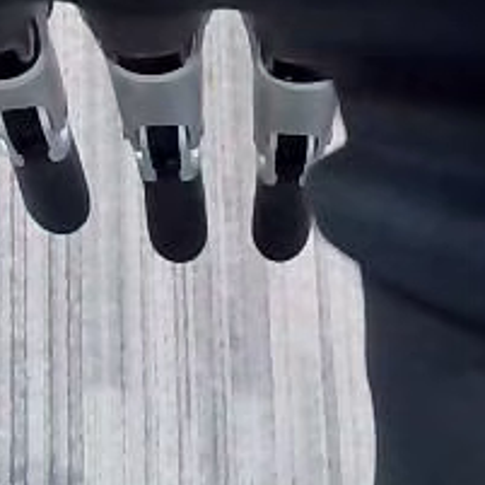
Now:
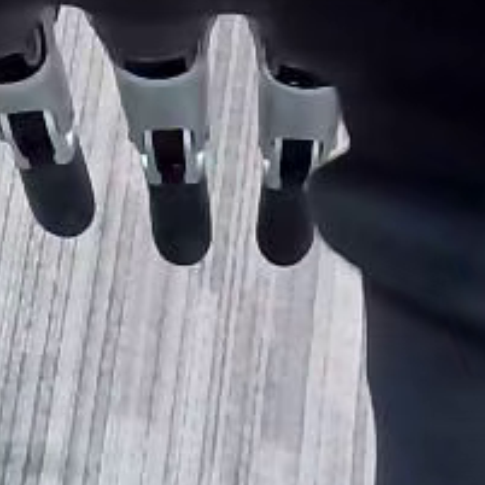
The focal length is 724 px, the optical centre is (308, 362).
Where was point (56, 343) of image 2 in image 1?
[22, 327]
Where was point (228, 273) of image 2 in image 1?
hidden
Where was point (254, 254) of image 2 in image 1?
hidden
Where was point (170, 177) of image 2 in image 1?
on the gripper
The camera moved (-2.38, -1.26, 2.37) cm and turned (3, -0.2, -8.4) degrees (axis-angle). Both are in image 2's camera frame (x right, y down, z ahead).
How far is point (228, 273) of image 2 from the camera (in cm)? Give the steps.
Match in image 1: hidden, so can't triangulate
Depth: about 50.3 cm
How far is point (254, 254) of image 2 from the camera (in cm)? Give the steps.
Match in image 1: hidden, so can't triangulate
Depth: about 51.4 cm
